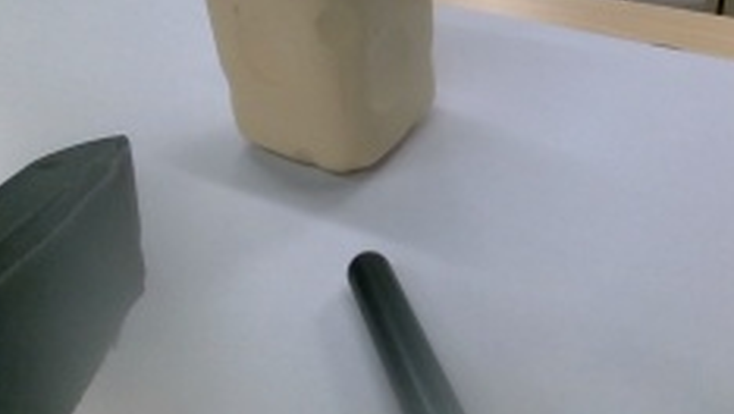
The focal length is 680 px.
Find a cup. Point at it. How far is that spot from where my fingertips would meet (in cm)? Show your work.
Where the fingertips would meet: at (454, 154), depth ~ 11.2 cm
Cup: at (321, 10), depth ~ 25.9 cm
Forward = object depth - fingertip depth = 25.9 - 11.2 = 14.7 cm
Right of the fingertips ~ -3.9 cm
Down from the fingertips ~ -4.6 cm
Total distance = sqrt(forward**2 + right**2 + down**2) = sqrt(14.7**2 + (-3.9)**2 + (-4.6)**2) = 15.9 cm
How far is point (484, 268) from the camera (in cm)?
25.7
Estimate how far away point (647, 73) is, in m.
0.366
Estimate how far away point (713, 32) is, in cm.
44.7
